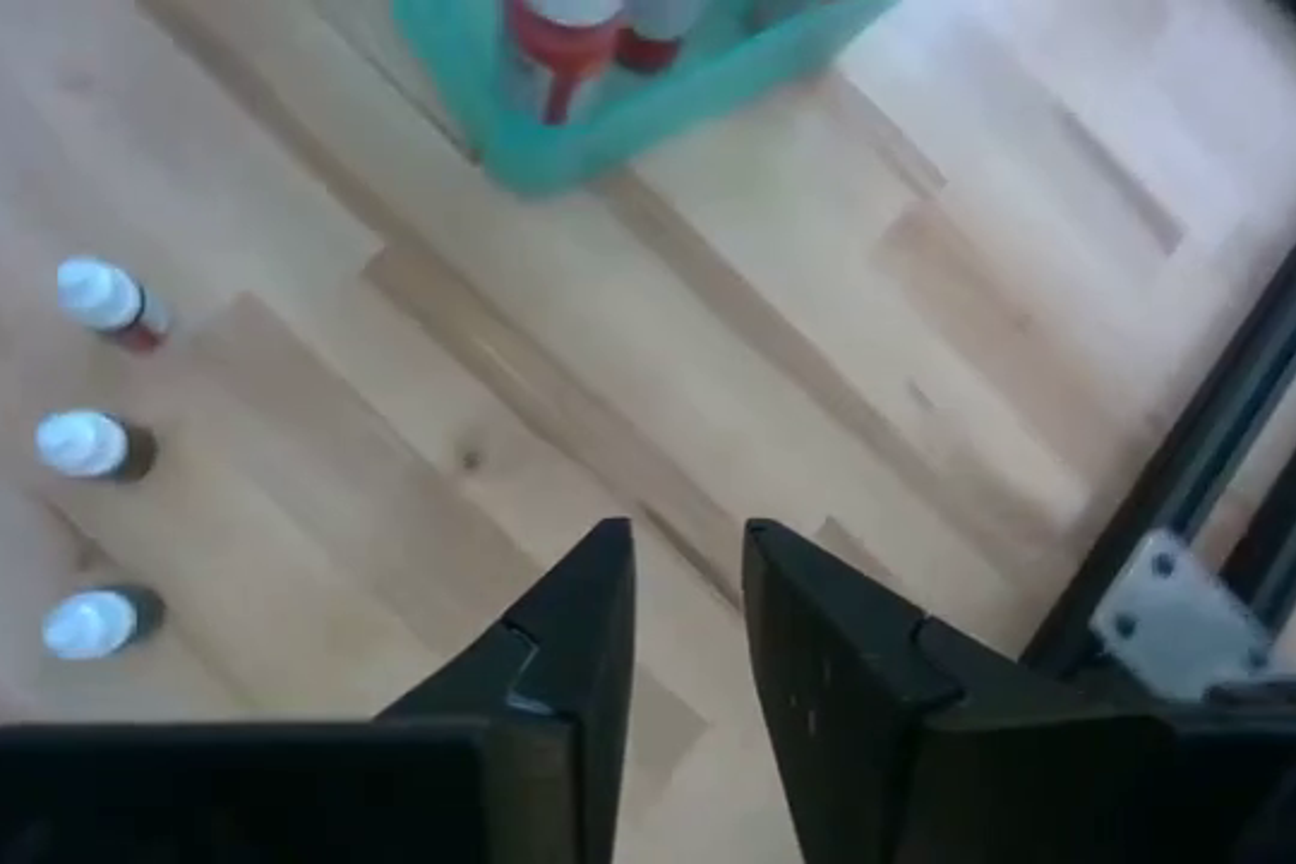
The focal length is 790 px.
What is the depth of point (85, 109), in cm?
25.4
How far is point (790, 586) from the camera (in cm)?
8.9
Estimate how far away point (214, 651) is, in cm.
24.1
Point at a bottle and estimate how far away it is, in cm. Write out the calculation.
Location: (102, 296)
Opposite edges: (97, 329), (127, 274)
Apparent size = sqrt((127 - 97)**2 + (329 - 274)**2) = 63 px
Physical size ~ 1.7 cm
Distance from the camera = focal length * physical size / apparent size = 790 * 1.7 / 63 = 21.3 cm
